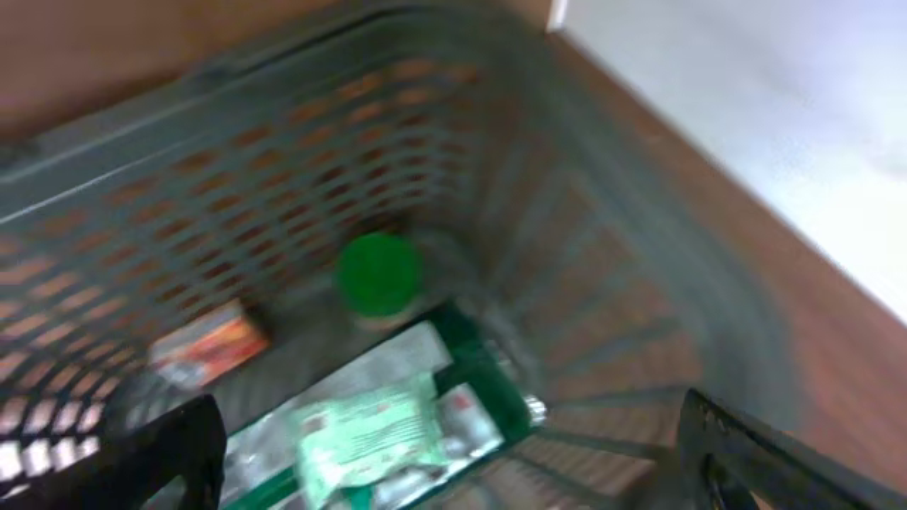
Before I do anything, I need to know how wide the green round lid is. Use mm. The breadth of the green round lid is about 70 millimeters.
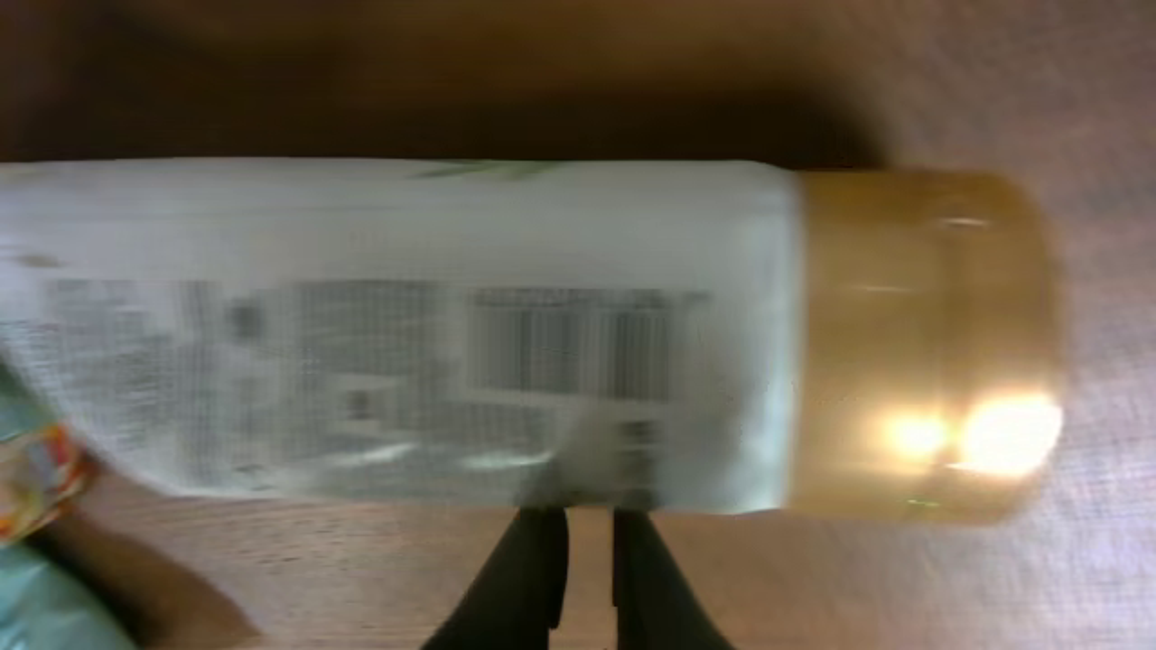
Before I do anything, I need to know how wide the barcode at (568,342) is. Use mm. The breadth of the barcode at (568,342) is about 15 millimeters.
